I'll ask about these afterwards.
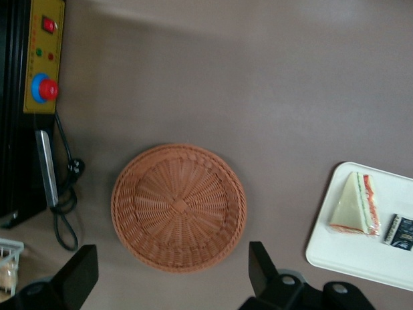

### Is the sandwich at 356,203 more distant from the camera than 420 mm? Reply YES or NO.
YES

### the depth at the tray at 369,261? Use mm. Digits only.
624

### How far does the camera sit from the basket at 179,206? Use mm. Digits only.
602

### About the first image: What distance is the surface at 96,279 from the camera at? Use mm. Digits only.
138

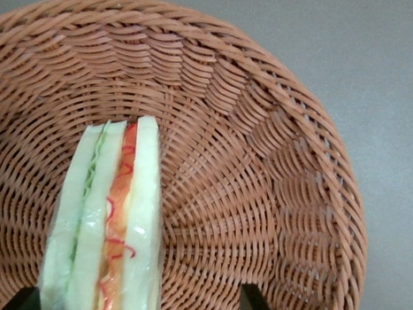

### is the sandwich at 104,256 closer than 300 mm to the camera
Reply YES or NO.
YES

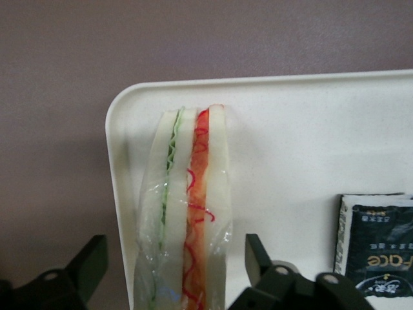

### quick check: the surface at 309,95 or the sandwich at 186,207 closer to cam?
sandwich at 186,207

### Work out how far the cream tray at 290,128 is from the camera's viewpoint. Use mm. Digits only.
192

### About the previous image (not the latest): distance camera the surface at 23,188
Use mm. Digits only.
227

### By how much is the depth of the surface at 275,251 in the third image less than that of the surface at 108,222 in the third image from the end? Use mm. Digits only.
413

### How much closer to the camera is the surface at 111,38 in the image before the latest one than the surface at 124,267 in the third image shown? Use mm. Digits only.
31

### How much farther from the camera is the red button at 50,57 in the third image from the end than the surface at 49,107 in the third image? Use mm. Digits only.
327

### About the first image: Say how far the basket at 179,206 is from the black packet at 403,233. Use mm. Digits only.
523

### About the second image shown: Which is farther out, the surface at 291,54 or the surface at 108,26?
surface at 291,54

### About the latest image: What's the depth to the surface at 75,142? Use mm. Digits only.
209

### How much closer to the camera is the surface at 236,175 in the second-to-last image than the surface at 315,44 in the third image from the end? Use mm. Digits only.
328

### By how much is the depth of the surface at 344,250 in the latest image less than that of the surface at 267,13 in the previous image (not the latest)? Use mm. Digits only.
49

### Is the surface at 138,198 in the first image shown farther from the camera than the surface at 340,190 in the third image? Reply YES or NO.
YES

